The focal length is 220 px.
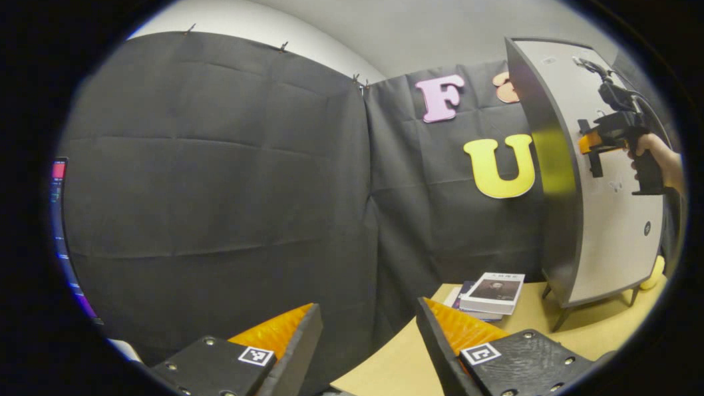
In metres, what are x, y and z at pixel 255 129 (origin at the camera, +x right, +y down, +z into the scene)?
(-0.370, -0.295, 0.717)

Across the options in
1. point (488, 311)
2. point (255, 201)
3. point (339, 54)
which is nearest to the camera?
point (488, 311)

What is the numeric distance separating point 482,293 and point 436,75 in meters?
1.368

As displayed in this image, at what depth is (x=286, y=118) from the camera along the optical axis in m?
0.833

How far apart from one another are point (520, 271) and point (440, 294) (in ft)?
1.464

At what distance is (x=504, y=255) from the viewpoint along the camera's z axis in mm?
818

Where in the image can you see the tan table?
(394,371)

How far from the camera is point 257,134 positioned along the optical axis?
71.9 cm

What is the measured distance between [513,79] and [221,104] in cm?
113.6

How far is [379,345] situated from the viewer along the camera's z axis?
3.437 ft

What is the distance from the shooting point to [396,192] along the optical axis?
1143 mm

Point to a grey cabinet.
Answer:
(551, 178)

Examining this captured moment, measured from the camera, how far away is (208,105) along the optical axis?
0.566m

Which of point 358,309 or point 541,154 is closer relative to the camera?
point 541,154

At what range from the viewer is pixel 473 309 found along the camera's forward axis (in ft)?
1.606

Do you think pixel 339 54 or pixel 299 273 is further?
pixel 339 54

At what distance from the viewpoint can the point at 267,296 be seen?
646mm

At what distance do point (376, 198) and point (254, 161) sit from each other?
2.367ft

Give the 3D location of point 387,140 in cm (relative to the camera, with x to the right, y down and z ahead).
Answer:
(20.6, -38.4, 119.8)
